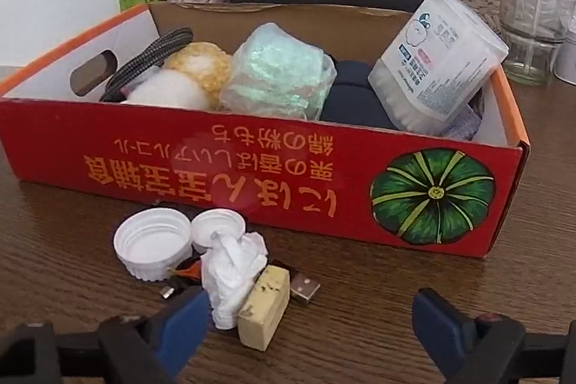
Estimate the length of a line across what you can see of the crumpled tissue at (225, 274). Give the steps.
Real size ≈ 2.3 cm
Opposite edges: (202, 262), (252, 288)
Apparent size = √((252 - 202)² + (288 - 262)²) = 56 px
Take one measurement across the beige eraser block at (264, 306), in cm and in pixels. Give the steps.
Real size ≈ 3.7 cm
Opposite edges: (246, 345), (282, 268)
Apparent size = √((282 - 246)² + (345 - 268)²) = 85 px
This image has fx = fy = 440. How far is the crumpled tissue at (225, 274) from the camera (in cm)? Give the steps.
Distance = focal length × real size / apparent size = 440 × 2.3 / 56 = 18.1 cm
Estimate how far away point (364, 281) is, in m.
0.213
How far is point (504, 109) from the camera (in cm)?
21.6
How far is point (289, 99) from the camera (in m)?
0.237
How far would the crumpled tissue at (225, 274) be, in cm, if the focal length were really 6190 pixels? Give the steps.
Distance = focal length × real size / apparent size = 6190 × 2.3 / 56 = 254.2 cm
